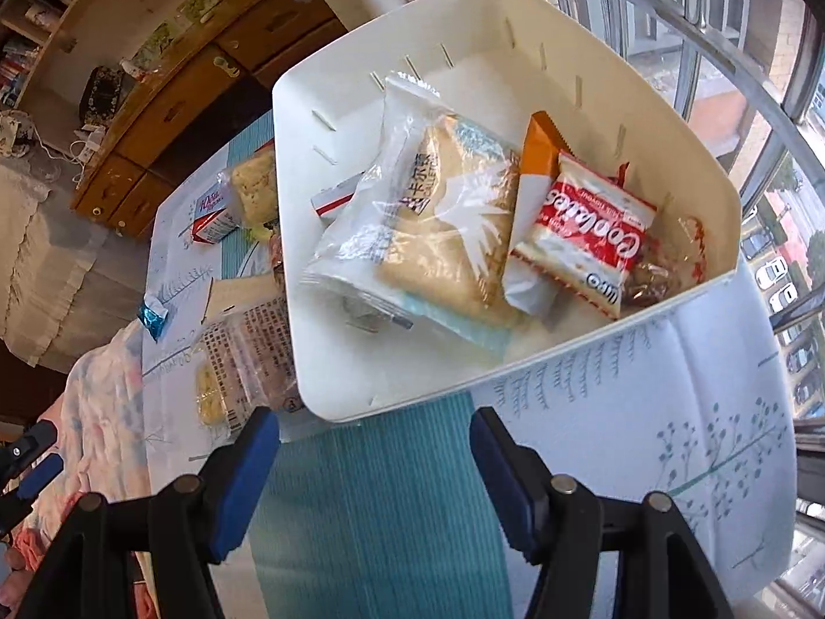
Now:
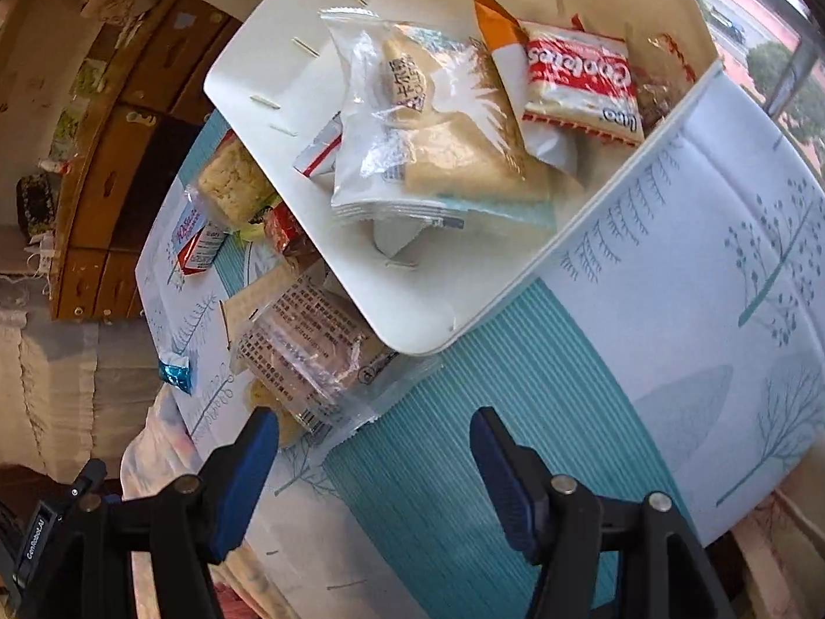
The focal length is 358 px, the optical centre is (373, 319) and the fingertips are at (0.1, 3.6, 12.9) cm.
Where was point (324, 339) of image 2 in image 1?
[271, 360]
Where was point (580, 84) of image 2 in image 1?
[580, 242]
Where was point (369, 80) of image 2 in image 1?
[400, 158]
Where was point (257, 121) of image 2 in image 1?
[304, 139]
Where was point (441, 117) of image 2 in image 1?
[437, 225]
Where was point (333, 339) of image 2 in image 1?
[278, 364]
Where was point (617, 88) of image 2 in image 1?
[617, 257]
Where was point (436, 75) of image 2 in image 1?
[452, 181]
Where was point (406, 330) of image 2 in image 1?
[325, 393]
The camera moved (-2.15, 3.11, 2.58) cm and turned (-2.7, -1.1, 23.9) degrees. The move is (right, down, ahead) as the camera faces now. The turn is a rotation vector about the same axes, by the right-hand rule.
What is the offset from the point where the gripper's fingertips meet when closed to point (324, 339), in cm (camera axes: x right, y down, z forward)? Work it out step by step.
Match in image 1: (271, 360)
Lens distortion: too large to triangulate
Depth ≈ 22.1 cm
Right of the camera = (x - centre x) × depth / focal length = (324 - 373) × 22.1 / 358 = -3.0 cm
Down from the camera = (y - centre y) × depth / focal length = (339 - 319) × 22.1 / 358 = 1.2 cm
Offset = (right, down, depth) - fingertips = (-3.0, 1.2, 22.1) - (0.1, 3.6, 12.9) = (-3.1, -2.4, 9.2) cm
Between the fingers? no
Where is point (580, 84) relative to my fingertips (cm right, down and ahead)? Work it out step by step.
Match in image 1: (580, 242)
Lens distortion: too large to triangulate
Depth ≈ 13.0 cm
Right of the camera ≈ 10.5 cm
Down from the camera ≈ -11.9 cm
Offset = (right, down, depth) - fingertips = (10.5, -11.9, 13.0) - (0.1, 3.6, 12.9) = (10.4, -15.5, 0.1) cm
Between the fingers? no
